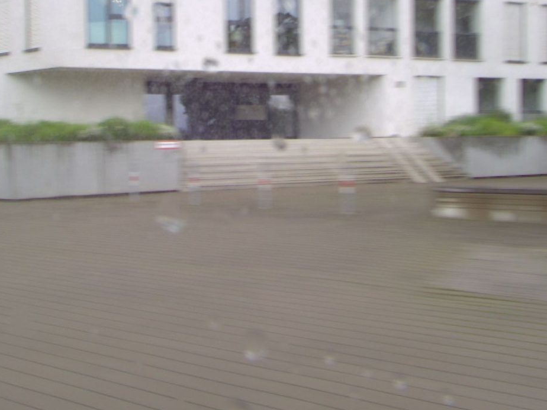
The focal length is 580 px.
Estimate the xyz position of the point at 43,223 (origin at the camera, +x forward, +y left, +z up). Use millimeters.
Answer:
(10501, 4257, -335)

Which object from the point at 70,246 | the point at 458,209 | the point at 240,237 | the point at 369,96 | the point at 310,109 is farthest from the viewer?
the point at 310,109

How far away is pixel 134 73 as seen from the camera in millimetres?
19574

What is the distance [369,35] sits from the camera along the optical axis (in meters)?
23.1

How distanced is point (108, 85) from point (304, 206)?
10.2 m

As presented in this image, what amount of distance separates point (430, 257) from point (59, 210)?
8240 millimetres

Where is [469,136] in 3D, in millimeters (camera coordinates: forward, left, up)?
(19254, -6278, 2140)

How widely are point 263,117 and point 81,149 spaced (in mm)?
11021

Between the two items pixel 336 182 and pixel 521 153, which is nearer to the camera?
pixel 336 182

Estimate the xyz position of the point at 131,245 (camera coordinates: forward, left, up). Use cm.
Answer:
(833, 206, -57)

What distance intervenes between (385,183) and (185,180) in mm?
6180

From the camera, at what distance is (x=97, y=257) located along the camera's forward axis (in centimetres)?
755

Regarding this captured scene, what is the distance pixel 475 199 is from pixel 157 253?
5475 mm

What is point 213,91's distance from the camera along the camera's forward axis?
2666 centimetres

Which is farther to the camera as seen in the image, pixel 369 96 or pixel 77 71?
pixel 369 96

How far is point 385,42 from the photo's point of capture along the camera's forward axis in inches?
863

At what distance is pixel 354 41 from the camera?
827 inches

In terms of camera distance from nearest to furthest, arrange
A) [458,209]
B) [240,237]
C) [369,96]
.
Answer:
[240,237] → [458,209] → [369,96]

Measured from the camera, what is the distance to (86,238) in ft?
29.2

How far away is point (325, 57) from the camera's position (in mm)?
20335

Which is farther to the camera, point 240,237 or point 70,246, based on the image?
point 240,237

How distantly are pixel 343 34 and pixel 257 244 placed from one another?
14430 millimetres

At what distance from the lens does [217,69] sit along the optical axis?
62.0ft
